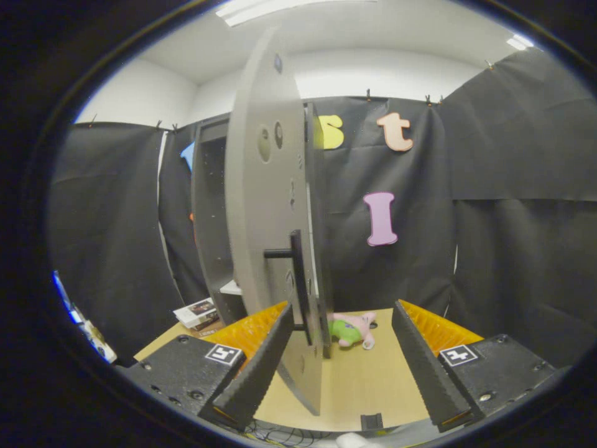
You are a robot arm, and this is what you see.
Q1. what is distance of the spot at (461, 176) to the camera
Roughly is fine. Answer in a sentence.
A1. The spot at (461, 176) sits 0.69 m from the camera.

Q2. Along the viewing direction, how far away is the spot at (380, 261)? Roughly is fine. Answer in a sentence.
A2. The spot at (380, 261) has a depth from the camera of 0.95 m.

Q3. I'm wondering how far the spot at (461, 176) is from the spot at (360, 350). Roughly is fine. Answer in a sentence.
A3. The estimated distance from the spot at (461, 176) to the spot at (360, 350) is 1.01 m.

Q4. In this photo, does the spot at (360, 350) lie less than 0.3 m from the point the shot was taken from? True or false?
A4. false

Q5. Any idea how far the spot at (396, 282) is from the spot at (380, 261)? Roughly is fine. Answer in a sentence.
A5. The direct distance between the spot at (396, 282) and the spot at (380, 261) works out to 0.17 m.

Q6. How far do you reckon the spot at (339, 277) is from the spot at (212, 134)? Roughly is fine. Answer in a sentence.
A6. The straight-line distance between the spot at (339, 277) and the spot at (212, 134) is 0.96 m.

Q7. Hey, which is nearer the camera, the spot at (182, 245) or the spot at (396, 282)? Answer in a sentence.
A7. Between the spot at (182, 245) and the spot at (396, 282), the lens is nearest to the spot at (396, 282).

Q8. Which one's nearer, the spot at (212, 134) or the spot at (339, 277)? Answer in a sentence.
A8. Out of the spot at (212, 134) and the spot at (339, 277), closest to the camera is the spot at (212, 134).

